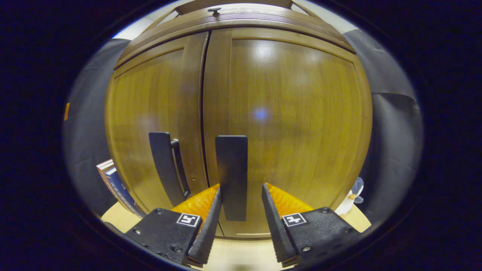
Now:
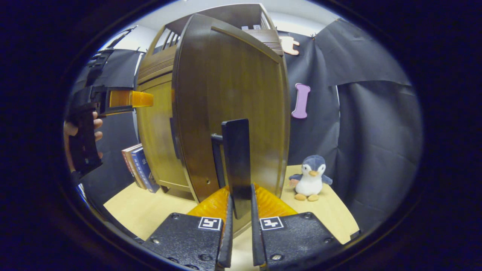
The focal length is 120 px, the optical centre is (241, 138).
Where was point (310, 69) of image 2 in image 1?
hidden
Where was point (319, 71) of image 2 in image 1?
hidden
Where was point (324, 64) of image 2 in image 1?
hidden
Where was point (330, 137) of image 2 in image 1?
hidden
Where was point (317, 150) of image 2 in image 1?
hidden
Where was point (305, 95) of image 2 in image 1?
hidden
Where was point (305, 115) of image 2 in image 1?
hidden
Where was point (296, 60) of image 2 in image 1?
hidden
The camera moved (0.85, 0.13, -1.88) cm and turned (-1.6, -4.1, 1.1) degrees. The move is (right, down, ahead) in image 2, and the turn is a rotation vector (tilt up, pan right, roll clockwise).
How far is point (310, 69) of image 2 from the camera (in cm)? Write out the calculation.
Same point in image 1: hidden, so can't triangulate
Depth ≈ 71.5 cm
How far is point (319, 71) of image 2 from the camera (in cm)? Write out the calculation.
Same point in image 1: hidden, so can't triangulate
Depth ≈ 71.9 cm
